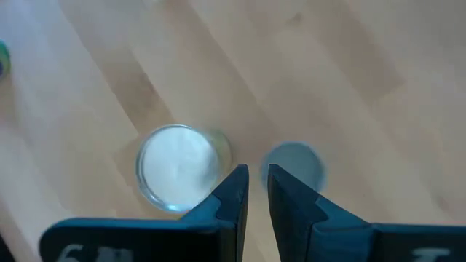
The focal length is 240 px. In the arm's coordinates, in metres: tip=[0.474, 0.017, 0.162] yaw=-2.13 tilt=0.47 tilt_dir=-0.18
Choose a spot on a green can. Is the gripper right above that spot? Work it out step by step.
Green can: at (4, 70)
Where the gripper would land: (270, 161)
Offset right in the picture ≈ -0.350 m
Offset up in the picture ≈ 0.121 m
Picture right, in the arm's axes = (cos(yaw), sin(yaw)) = (cos(-2.13), sin(-2.13)) = (-0.531, -0.848)
Picture up, in the arm's axes = (-sin(yaw), cos(yaw)) = (0.848, -0.531)
Move = offset right × picture right + offset up × picture up = -0.350 × (-0.531, -0.848) + 0.121 × (0.848, -0.531) = (0.288, 0.233) m
Target = tip + move = (0.474, 0.017) + (0.288, 0.233) = (0.762, 0.250) m
Length of the move = √(0.288² + 0.233²) = 0.370 m
Lined up (within 0.02 m)? 0.370 ≥ 0.02, so no
